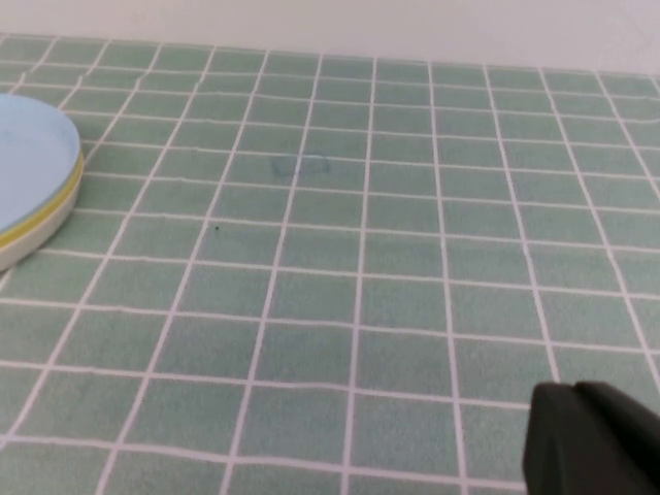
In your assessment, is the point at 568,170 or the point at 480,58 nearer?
the point at 568,170

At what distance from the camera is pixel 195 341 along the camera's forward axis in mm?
313

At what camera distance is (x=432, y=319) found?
0.331 m

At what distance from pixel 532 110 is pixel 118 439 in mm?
399

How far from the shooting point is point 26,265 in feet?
1.148

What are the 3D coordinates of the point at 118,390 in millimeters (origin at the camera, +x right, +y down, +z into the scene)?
(-94, 63, 290)

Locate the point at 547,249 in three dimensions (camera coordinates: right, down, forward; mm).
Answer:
(136, -4, 377)

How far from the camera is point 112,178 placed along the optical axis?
41.5 cm

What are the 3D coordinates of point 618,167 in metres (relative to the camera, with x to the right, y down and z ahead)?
(0.210, -0.062, 0.446)

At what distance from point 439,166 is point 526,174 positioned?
0.059m

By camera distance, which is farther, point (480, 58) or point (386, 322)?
point (480, 58)

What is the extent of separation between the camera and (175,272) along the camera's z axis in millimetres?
350

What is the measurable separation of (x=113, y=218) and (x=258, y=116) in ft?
0.501

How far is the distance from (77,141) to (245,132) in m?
0.123

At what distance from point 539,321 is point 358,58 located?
0.325 metres

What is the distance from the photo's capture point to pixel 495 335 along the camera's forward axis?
1.063 ft

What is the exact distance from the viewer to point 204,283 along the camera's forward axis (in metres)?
0.344

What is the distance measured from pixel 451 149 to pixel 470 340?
18.5 cm

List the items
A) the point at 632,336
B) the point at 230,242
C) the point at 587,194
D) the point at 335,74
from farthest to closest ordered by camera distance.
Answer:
the point at 335,74
the point at 587,194
the point at 230,242
the point at 632,336

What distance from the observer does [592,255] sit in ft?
1.227

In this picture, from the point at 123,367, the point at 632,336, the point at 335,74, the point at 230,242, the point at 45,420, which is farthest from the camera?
the point at 335,74

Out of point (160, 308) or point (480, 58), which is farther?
point (480, 58)

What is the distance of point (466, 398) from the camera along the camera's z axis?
0.966ft
